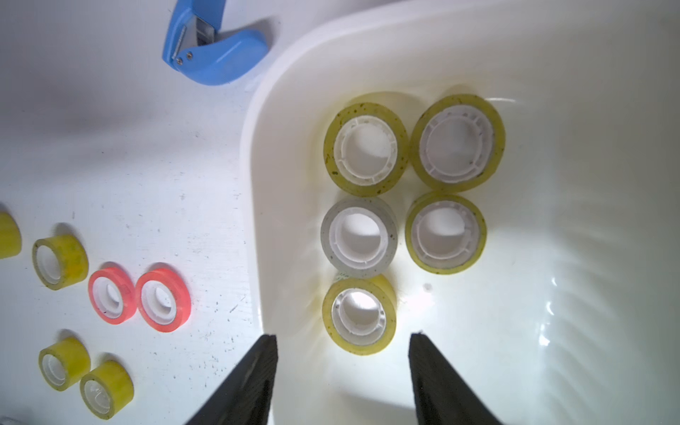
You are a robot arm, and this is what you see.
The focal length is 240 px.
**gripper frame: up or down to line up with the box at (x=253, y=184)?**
up

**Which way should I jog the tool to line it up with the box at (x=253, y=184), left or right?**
left

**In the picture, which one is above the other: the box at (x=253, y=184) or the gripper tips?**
the box at (x=253, y=184)

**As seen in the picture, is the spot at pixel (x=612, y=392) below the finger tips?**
yes

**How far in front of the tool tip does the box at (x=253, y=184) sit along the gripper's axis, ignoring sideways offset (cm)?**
approx. 3.4 centimeters

